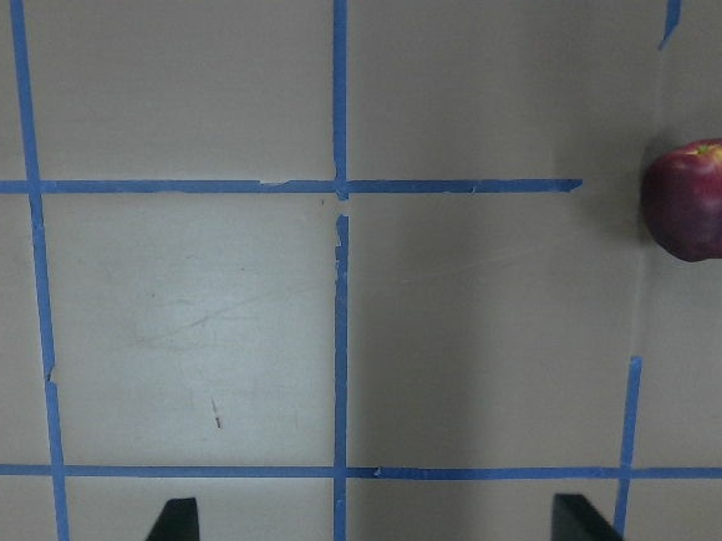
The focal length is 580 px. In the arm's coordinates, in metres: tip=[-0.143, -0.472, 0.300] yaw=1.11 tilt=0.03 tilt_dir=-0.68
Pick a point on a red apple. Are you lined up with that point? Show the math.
Red apple: at (681, 183)
Going straight down, the gripper lands at: (347, 318)
Gap right in the image ≈ 0.226 m
Gap up in the image ≈ 0.099 m
Image right, in the arm's axes = (cos(yaw), sin(yaw)) = (cos(1.11), sin(1.11)) = (0.445, 0.896)
Image up, in the arm's axes = (-sin(yaw), cos(yaw)) = (-0.896, 0.445)
Move = gap right × image right + gap up × image up = 0.226 × (0.445, 0.896) + 0.099 × (-0.896, 0.445) = (0.012, 0.247) m
New position = tip + move = (-0.143, -0.472) + (0.012, 0.247) = (-0.131, -0.225) m
Length of the move = √(0.012² + 0.247²) = 0.247 m
Lined up (within 0.02 m)? 0.247 ≥ 0.02, so no
